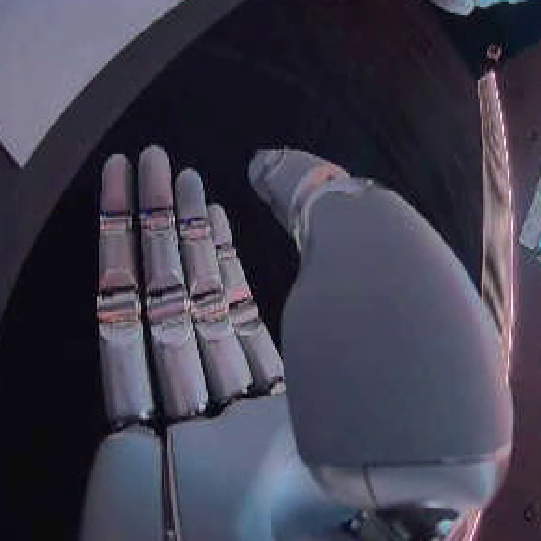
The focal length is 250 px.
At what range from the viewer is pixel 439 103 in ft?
3.874

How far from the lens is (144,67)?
257mm

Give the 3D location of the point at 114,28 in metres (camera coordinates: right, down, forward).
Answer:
(-0.144, -0.166, 0.158)

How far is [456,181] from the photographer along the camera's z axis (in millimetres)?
1173

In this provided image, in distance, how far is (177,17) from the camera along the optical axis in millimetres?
237

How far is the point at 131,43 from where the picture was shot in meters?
0.197

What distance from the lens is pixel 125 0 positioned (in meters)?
0.144

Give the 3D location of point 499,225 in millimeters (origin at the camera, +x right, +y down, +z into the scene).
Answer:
(1600, -225, 1292)

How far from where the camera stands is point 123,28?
17.0 cm

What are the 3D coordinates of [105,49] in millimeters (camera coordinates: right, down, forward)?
(-155, -155, 166)

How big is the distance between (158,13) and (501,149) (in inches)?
95.26

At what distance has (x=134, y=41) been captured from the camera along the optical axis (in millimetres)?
201

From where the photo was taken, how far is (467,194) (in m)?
1.250
